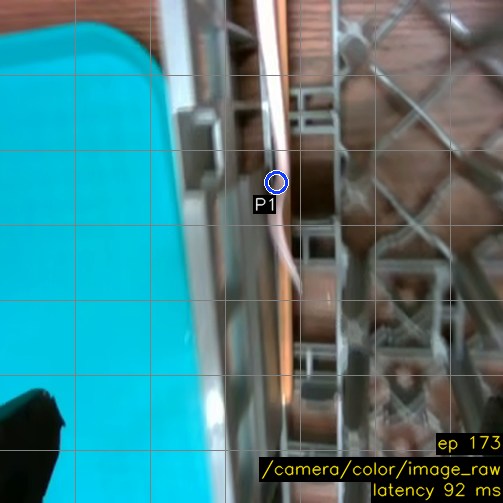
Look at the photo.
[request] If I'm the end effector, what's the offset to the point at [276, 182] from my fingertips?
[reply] Roughly 0.3 cm to the right, 0.8 cm up and 14.8 cm forward.
